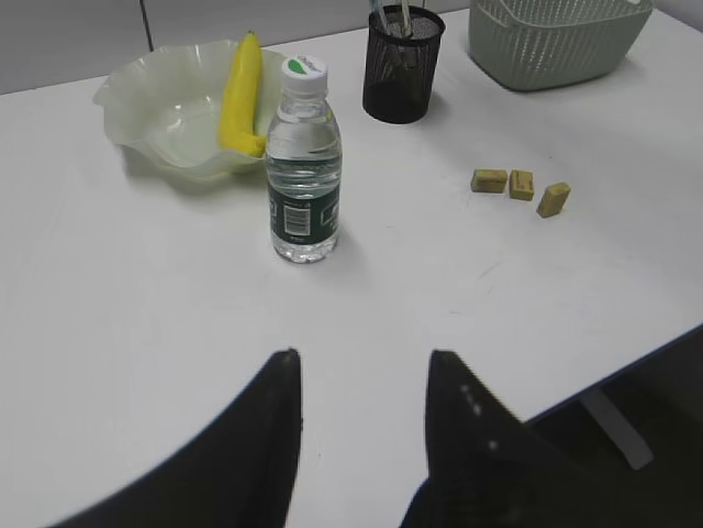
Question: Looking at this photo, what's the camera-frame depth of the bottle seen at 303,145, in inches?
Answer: 15.0 inches.

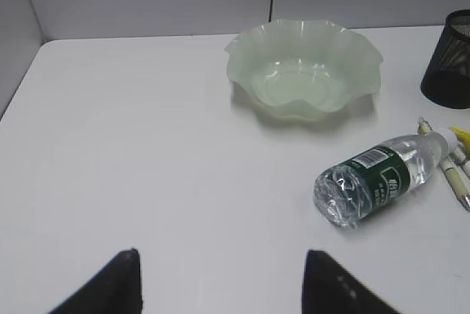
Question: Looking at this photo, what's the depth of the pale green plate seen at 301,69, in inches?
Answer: 24.4 inches.

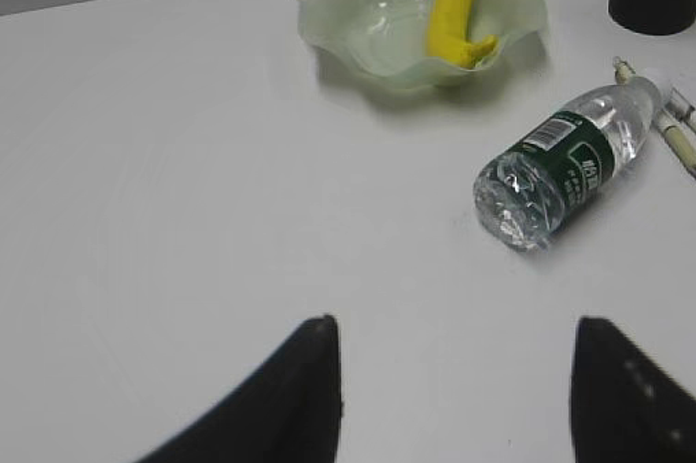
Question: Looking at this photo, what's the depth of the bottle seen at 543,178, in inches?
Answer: 16.0 inches.

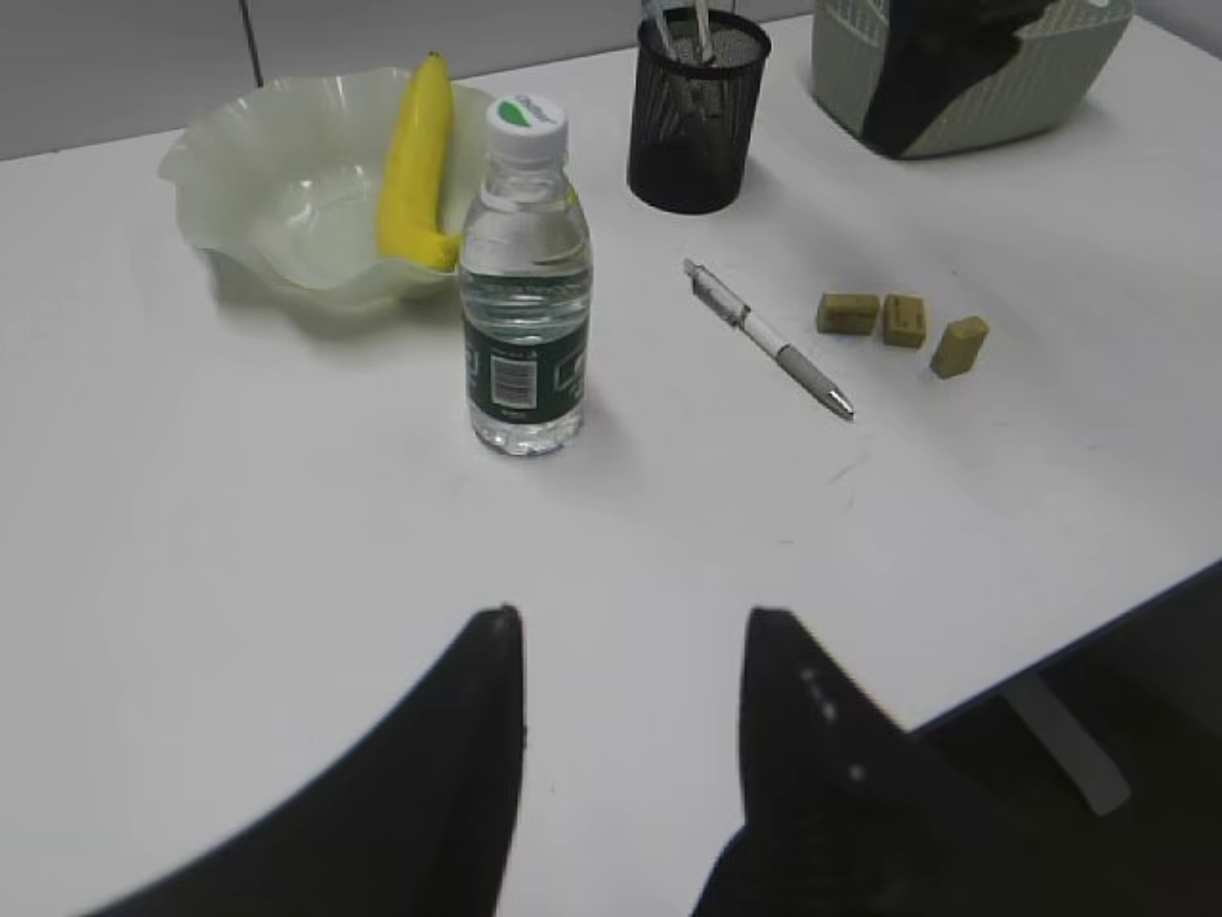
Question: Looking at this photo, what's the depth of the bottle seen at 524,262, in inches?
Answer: 15.1 inches.

